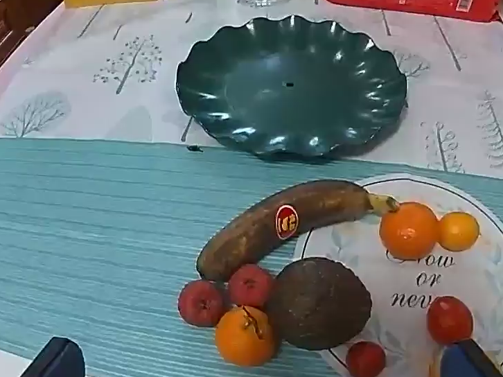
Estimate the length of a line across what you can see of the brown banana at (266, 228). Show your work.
Real span ≈ 13.9 cm
Edge pixels: (197, 258), (364, 188)
Apparent span = √((364 − 197)² + (258 − 188)²) = 181 px
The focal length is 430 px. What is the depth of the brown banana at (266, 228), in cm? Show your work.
Depth = focal length × real span / apparent span = 430 × 13.9 / 181 = 33.0 cm
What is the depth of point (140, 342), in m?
0.30
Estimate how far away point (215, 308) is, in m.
0.29
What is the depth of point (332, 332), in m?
0.26
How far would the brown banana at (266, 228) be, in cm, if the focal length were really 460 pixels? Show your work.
Depth = focal length × real span / apparent span = 460 × 13.9 / 181 = 35.3 cm
